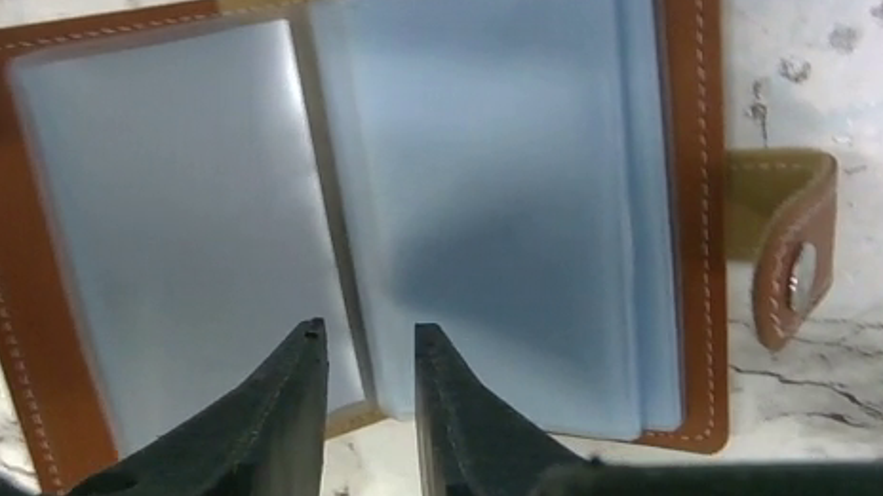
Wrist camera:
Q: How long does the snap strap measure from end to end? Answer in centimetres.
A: Probably 3.5 centimeters.
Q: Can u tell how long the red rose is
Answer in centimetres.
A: The camera can't see the red rose from here.
